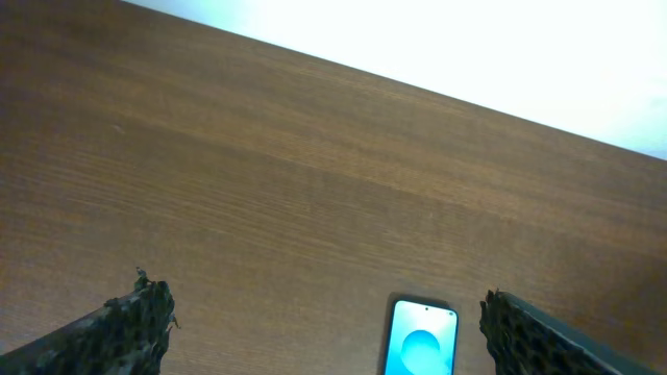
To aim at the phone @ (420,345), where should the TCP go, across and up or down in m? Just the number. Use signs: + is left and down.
(-0.094, +0.241)
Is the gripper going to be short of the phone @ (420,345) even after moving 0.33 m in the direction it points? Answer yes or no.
No
